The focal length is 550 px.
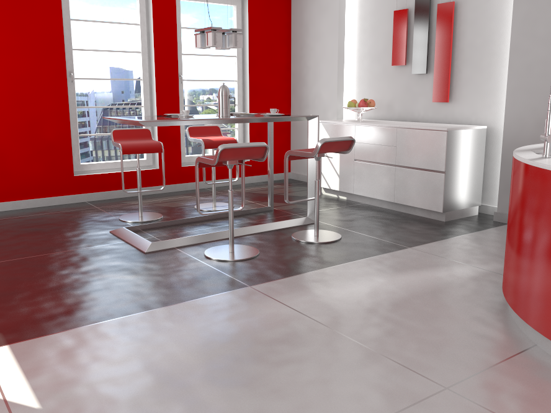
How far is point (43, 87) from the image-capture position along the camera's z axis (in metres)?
5.73

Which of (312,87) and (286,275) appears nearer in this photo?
(286,275)

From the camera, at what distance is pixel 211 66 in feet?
22.8

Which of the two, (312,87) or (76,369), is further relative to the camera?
(312,87)

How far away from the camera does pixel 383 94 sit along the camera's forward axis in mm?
6478

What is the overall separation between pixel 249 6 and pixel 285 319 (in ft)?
16.8

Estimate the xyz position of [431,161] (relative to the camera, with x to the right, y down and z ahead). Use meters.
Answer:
(1.47, -0.43, 5.19)

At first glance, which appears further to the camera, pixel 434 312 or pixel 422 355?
pixel 434 312

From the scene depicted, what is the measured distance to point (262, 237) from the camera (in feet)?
15.2

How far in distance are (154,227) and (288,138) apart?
3209mm

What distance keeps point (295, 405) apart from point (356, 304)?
1119mm

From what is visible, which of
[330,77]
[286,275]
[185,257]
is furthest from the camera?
[330,77]

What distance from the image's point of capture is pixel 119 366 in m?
2.47

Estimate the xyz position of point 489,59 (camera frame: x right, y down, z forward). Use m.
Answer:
(2.08, -1.43, 5.32)

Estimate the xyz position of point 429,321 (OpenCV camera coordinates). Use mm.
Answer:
(825, 615, 2947)

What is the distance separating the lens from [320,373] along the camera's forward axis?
2.41 m

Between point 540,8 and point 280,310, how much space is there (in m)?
3.53

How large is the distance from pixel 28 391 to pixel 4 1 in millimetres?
4493

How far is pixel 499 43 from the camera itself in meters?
5.20

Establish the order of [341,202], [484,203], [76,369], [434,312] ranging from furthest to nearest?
[341,202]
[484,203]
[434,312]
[76,369]

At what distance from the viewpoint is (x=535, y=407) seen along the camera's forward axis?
2.14 metres

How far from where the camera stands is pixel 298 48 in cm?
734

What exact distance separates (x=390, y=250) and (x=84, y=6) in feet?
13.9
